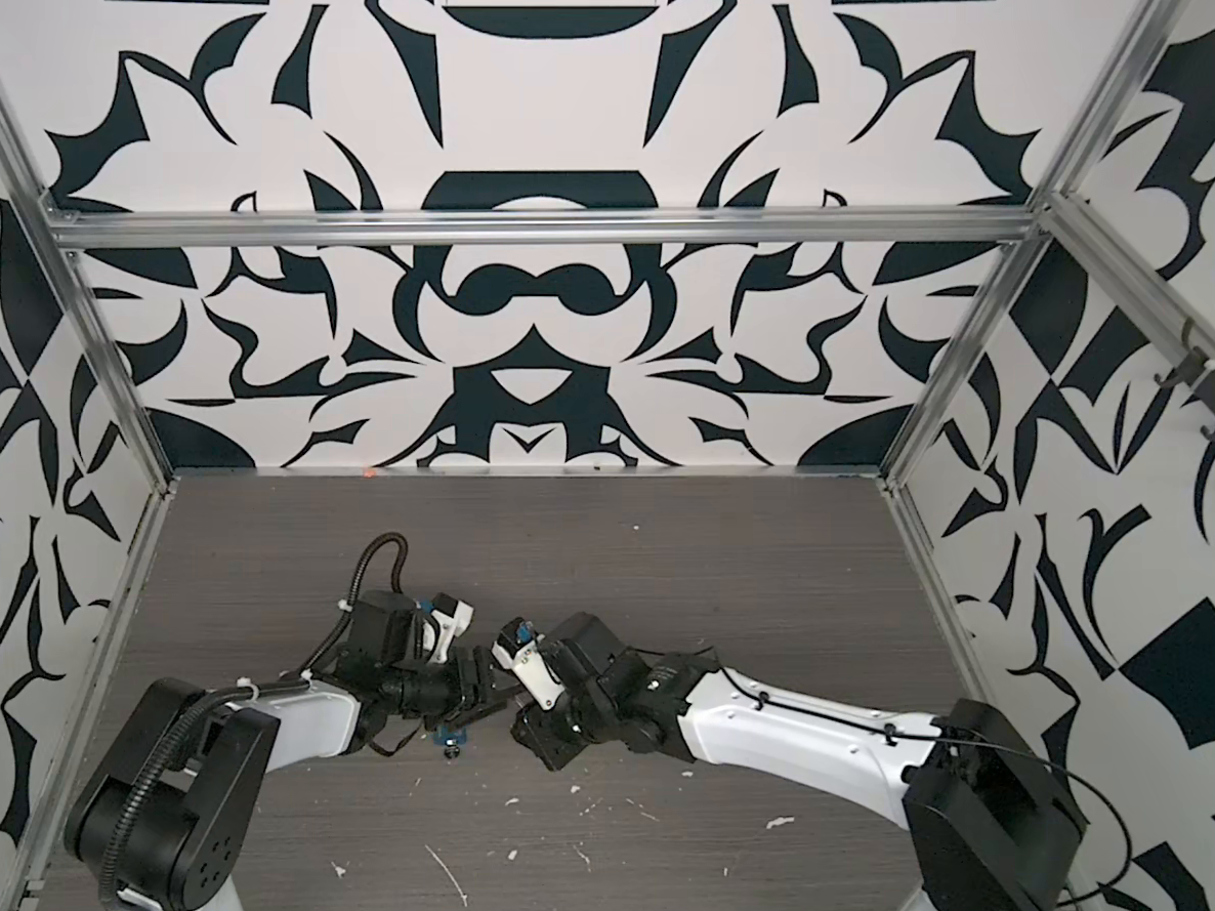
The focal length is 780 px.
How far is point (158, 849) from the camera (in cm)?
47.0
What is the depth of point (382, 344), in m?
1.11
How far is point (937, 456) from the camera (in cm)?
119.8
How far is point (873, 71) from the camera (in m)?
0.84
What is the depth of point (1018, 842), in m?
0.48
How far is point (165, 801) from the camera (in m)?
0.49
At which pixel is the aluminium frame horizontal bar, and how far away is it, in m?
(992, 224), 0.965 m
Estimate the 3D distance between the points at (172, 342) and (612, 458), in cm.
69.0
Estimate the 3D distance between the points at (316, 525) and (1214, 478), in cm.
108.4
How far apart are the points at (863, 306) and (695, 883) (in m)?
0.79
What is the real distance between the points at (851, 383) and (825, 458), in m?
0.16
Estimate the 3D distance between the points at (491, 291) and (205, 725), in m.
0.72
